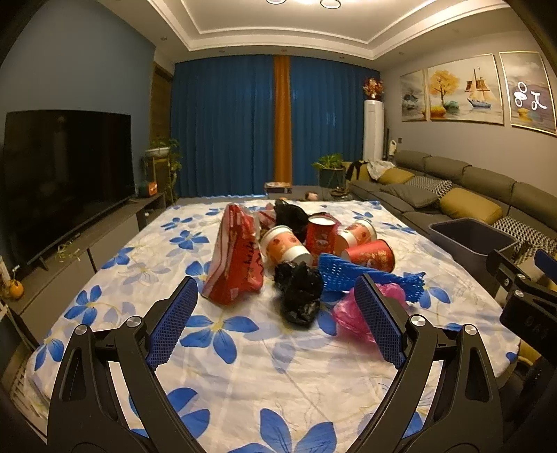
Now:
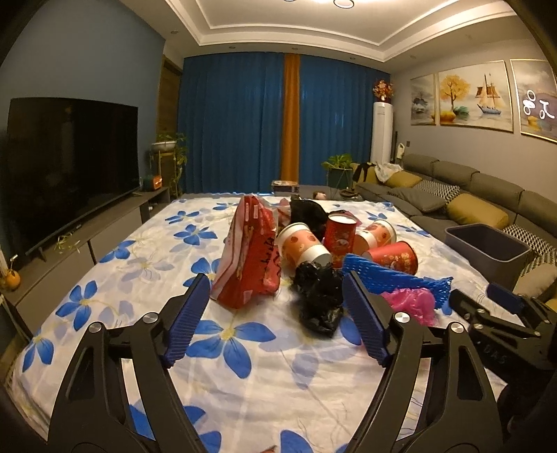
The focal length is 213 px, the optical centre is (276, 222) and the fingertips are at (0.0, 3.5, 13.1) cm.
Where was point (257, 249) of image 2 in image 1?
[240, 252]
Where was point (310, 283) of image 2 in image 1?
[286, 280]
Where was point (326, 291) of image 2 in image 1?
[301, 287]
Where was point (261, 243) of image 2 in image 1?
[243, 247]
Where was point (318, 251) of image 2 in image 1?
[298, 251]
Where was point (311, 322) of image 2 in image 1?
[289, 315]
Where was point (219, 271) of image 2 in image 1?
[210, 272]
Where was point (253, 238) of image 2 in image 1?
[237, 242]
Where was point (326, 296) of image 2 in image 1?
[302, 291]
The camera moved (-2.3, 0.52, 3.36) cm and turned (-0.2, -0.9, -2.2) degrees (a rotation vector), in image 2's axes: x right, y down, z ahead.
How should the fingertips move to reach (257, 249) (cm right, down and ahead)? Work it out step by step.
Same point in image 1: (240, 252)
Lens distortion: small
Corrected for the turn = (240, 252) rotated by (0.2, 0.9, 2.2) degrees = (242, 250)
Shift in x = 242 − 257 = -15 px
Pixels from centre = 242 − 276 = -34 px
Depth = (focal length × move right − pixels from centre × move ahead) / shift = (213 × (-2.3) − (-34) × 3.36) / (-15) = (-489.9 − (-114.24)) / (-15) = -375.66 / (-15) = 25.0 cm
Right of the camera = (x − centre x) × depth / focal length = (257 − 276) × 25.0 / 213 = -2.2 cm
Down from the camera = (y − centre y) × depth / focal length = (249 − 222) × 25.0 / 213 = 3.2 cm
Offset = (right, down, depth) − fingertips = (-2.2, 3.2, 25.0) − (0.0, 3.5, 13.1) = (-2.2, -0.3, 11.9) cm
Is that point where the fingertips would close? no
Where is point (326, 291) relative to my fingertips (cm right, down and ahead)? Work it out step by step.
Same point in image 1: (301, 287)
Lens distortion: small
Corrected for the turn = (301, 287) rotated by (0.2, 0.9, 2.2) degrees = (302, 287)
Shift in x = 302 − 326 = -24 px
Pixels from centre = 302 − 276 = 26 px
Depth = (focal length × move right − pixels from centre × move ahead) / shift = (213 × (-2.3) − 26 × 3.36) / (-24) = (-489.9 − 87.36) / (-24) = -577.26 / (-24) = 24.1 cm
Right of the camera ≈ 6.0 cm
Down from the camera ≈ 8.3 cm
Offset = (right, down, depth) − fingertips = (6.0, 8.3, 24.1) − (0.0, 3.5, 13.1) = (6.0, 4.8, 11.0) cm
Is that point where the fingertips would close? no
